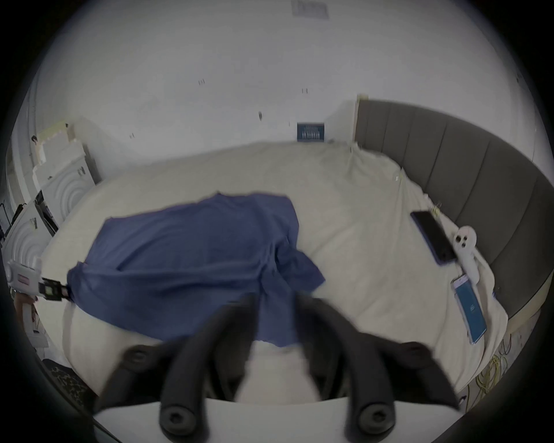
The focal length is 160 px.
Prompt: how far away is the surface at column 286, row 223 from the camera in this shot
(in cm) Roughly is fine.
Response: 33 centimetres

Prompt: Is the surface at column 341, row 130 more in the foreground than the surface at column 275, row 150?
Response: no

Prompt: How distant is the surface at column 275, row 150 from the surface at column 341, row 130? (in cm) Roughly is fine.
Response: 53 centimetres

